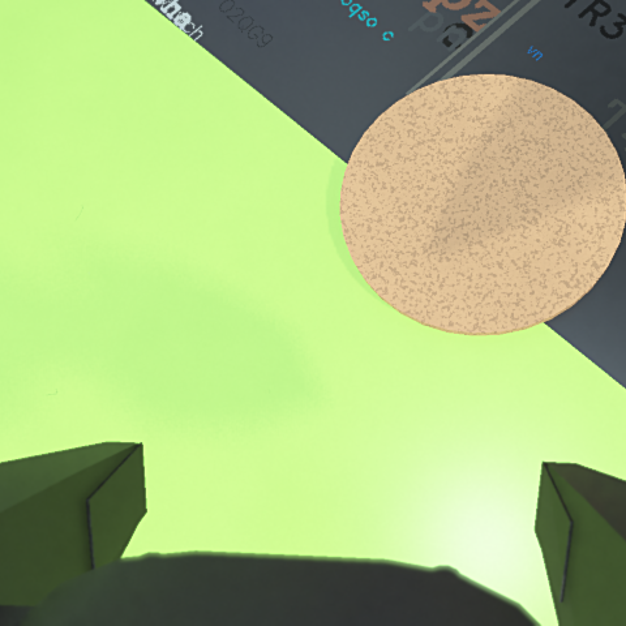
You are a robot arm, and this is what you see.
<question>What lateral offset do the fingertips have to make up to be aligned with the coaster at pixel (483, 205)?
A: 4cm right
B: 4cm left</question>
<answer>A: 4cm right</answer>
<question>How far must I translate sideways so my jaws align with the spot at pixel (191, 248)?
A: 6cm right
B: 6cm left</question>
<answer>B: 6cm left</answer>
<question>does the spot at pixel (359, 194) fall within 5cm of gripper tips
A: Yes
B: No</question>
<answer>B: No</answer>
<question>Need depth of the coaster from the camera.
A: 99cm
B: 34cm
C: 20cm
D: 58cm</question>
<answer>C: 20cm</answer>
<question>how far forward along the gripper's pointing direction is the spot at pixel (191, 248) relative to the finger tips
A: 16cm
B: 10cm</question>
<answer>B: 10cm</answer>
